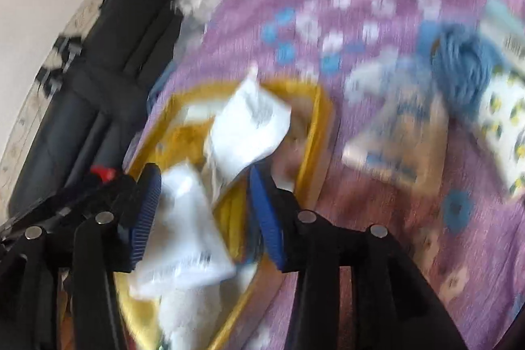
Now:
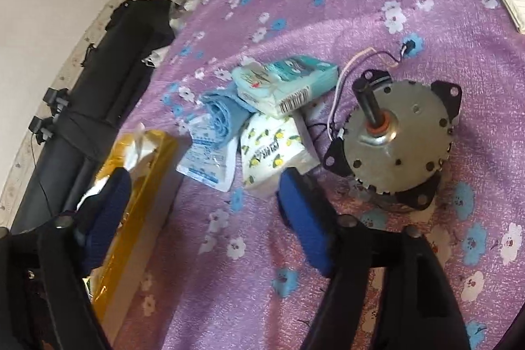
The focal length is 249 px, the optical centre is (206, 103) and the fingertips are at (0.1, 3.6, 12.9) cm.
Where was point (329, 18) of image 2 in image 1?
out of view
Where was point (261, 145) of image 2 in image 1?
[522, 125]
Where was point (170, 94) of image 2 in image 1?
[275, 29]
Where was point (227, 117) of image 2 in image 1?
[485, 72]
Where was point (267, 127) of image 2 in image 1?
[523, 98]
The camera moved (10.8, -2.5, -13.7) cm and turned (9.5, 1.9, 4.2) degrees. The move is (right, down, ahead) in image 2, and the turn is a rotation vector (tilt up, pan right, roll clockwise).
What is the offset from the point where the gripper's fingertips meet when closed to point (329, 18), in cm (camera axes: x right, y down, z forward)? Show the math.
In image 1: out of view, so can't triangulate
Estimated depth ≈ 22.6 cm
Right of the camera ≈ 12.9 cm
Down from the camera ≈ -8.9 cm
From the fingertips = (right, down, depth) - fingertips = (12.9, -8.9, 22.6) - (0.1, 3.6, 12.9) = (12.8, -12.5, 9.7) cm
Between the fingers? no
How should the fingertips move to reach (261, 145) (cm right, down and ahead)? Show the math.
In image 1: (522, 125)
Lens distortion: too large to triangulate
Estimated depth ≈ 17.9 cm
Right of the camera ≈ 4.1 cm
Down from the camera ≈ 3.1 cm
From the fingertips = (right, down, depth) - fingertips = (4.1, 3.1, 17.9) - (0.1, 3.6, 12.9) = (4.0, -0.5, 5.0) cm
Between the fingers? no
